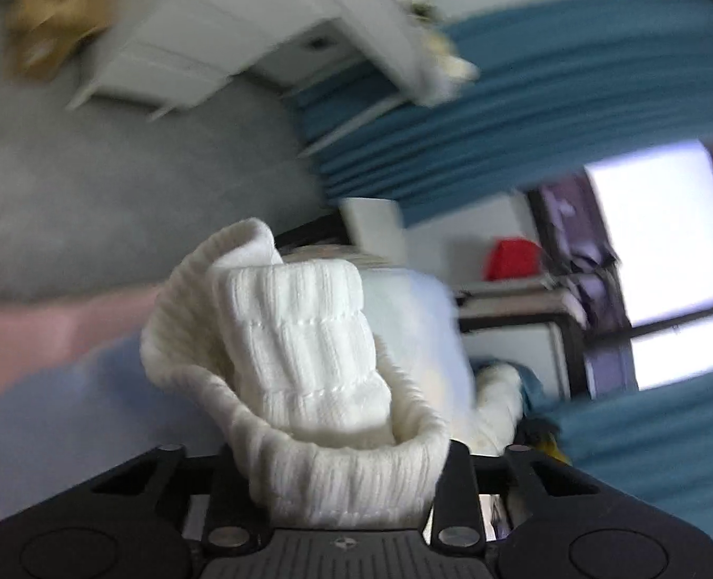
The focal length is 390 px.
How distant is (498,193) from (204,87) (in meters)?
1.278

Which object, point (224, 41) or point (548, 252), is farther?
point (548, 252)

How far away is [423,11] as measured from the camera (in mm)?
1175

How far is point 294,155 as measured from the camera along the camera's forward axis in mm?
1824

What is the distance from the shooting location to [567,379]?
1.672m

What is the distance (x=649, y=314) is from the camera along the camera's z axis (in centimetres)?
160.4

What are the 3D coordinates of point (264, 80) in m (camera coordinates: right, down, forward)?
(-0.438, -1.036, 1.683)

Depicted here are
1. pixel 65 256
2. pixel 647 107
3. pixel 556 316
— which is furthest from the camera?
pixel 647 107

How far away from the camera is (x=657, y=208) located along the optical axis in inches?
60.08

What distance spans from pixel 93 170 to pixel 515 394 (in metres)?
1.674

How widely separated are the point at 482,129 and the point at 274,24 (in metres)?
1.127

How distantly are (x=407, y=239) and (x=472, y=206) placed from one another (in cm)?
36.1

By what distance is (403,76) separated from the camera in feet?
4.163

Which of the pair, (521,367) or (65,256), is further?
(521,367)

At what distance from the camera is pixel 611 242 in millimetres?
1663

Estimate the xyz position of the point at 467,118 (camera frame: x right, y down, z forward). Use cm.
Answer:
(51.0, -79.4, 162.4)

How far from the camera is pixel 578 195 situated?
1697mm

